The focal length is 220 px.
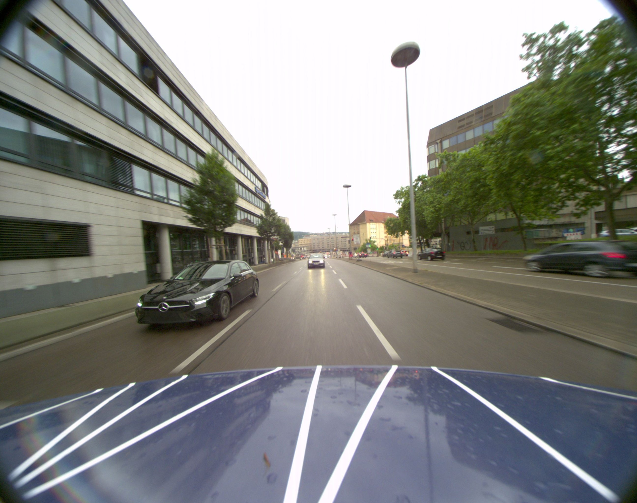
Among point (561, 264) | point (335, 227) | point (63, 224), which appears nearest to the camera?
point (63, 224)

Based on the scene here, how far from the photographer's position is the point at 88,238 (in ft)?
33.4

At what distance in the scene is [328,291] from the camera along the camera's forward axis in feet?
29.8

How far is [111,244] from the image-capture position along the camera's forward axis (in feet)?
37.1

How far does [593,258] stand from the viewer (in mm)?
8767

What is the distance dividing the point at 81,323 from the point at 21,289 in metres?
5.63

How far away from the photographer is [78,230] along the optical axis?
967 centimetres

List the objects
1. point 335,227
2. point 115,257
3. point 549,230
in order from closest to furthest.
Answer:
point 115,257, point 549,230, point 335,227

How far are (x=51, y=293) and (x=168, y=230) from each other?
9.50 meters

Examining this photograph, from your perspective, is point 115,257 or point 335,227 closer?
point 115,257

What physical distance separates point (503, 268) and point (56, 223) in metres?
22.9

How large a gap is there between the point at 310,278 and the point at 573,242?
31.2m

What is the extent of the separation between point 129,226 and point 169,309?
11358mm

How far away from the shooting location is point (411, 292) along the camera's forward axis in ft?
27.2

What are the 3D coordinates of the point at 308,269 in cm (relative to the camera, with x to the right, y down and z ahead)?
(-110, 146, 2153)

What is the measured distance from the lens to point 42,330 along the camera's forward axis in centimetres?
443

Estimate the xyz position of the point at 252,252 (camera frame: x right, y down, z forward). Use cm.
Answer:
(-1165, -34, 3855)

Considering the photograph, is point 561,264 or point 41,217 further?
point 561,264

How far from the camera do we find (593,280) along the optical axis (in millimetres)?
8588

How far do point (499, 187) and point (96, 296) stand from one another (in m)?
29.3

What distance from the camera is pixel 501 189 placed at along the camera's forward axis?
20359 mm

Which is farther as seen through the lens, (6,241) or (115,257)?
(115,257)

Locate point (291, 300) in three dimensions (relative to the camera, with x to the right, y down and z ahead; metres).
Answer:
(-1.01, 1.63, 7.90)
